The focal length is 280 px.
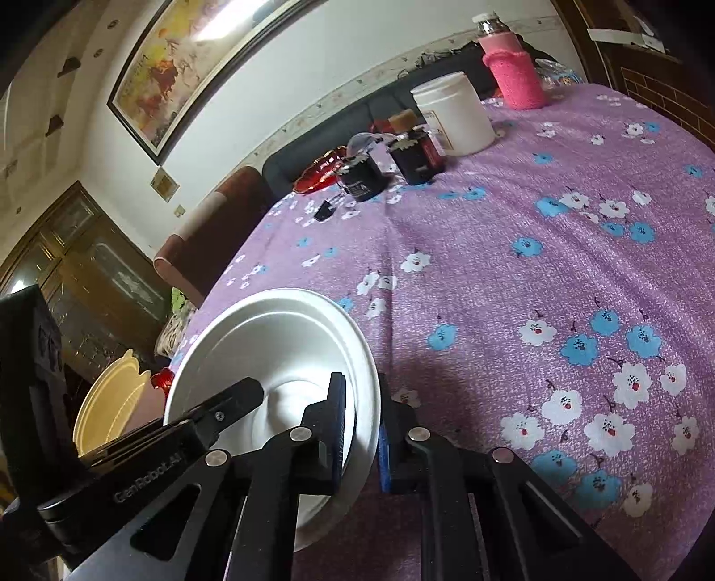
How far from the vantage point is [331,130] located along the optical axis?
4.164 ft

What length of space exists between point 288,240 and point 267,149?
1.612 m

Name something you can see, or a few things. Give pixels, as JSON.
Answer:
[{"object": "framed painting", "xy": [179, 67]}]

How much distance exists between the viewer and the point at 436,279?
197 millimetres

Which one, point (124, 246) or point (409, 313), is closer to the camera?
point (409, 313)

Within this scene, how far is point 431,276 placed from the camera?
202 mm

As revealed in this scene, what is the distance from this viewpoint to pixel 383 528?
0.347 ft

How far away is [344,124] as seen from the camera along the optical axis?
4.028ft

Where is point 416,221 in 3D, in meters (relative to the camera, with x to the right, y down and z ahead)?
(0.063, -0.086, 0.257)

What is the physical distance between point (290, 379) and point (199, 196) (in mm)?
2497

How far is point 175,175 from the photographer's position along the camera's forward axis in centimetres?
184.9

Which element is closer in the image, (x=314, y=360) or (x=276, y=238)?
(x=314, y=360)

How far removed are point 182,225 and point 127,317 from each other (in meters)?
2.087

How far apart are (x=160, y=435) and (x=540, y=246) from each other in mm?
240

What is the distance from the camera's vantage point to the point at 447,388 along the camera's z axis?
142 mm

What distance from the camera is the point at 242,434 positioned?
0.499 feet

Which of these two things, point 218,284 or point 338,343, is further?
point 218,284

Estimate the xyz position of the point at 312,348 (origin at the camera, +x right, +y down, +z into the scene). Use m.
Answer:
(-0.023, 0.022, 0.148)
